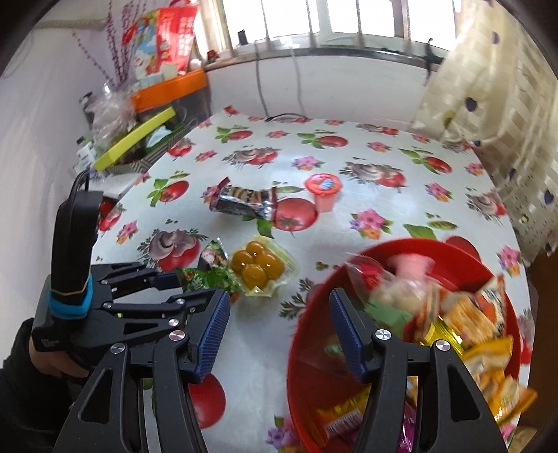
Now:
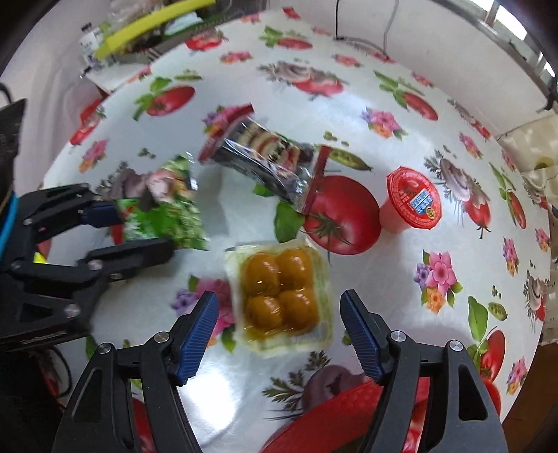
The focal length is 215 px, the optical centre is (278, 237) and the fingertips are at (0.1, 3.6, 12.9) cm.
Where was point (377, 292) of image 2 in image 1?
[328, 241]
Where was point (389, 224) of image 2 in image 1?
[321, 209]
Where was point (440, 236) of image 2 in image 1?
[361, 202]
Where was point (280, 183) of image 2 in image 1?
[255, 211]
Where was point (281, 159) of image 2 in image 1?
[252, 199]
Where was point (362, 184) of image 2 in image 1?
[300, 197]
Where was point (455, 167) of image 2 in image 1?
[364, 164]
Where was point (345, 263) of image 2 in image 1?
[302, 234]
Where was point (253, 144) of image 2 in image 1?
[235, 195]
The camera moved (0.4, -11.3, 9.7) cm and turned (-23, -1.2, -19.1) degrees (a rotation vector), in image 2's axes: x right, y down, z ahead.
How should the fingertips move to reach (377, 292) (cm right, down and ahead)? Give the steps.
Same point in image 1: (328, 241)
Lens distortion: noticeable, but triangulation still works here
Corrected for the turn = (328, 241) rotated by (23, 1.2, 19.1) degrees = (347, 171)
Shift in y = 171 - 292 = -121 px
Pixels from centre = 171 - 237 = -66 px
Depth = (focal length * move down - pixels from centre * move ahead) / shift = (215 * (-11.3) - (-66) * 9.7) / (-121) = (-2429.5 - (-640.2)) / (-121) = -1789.3 / (-121) = 14.8 cm
Right of the camera ≈ 7.5 cm
Down from the camera ≈ 4.2 cm
Offset = (right, down, depth) - fingertips = (7.5, 4.2, 14.8) - (0.1, 3.6, 12.9) = (7.4, 0.6, 1.9) cm
Would the fingertips close on that exact spot? no
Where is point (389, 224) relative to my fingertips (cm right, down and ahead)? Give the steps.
Same point in image 1: (321, 209)
Lens distortion: noticeable, but triangulation still works here
Corrected for the turn = (321, 209) rotated by (23, 1.2, 19.1) degrees = (355, 132)
Shift in y = 132 - 224 = -92 px
Pixels from centre = 132 - 237 = -105 px
Depth = (focal length * move down - pixels from centre * move ahead) / shift = (215 * (-11.3) - (-105) * 9.7) / (-92) = (-2429.5 - (-1018.5)) / (-92) = -1411 / (-92) = 15.3 cm
Right of the camera ≈ 8.7 cm
Down from the camera ≈ -1.0 cm
Offset = (right, down, depth) - fingertips = (8.7, -1.0, 15.3) - (0.1, 3.6, 12.9) = (8.6, -4.6, 2.4) cm
Would the fingertips close on that exact spot? no
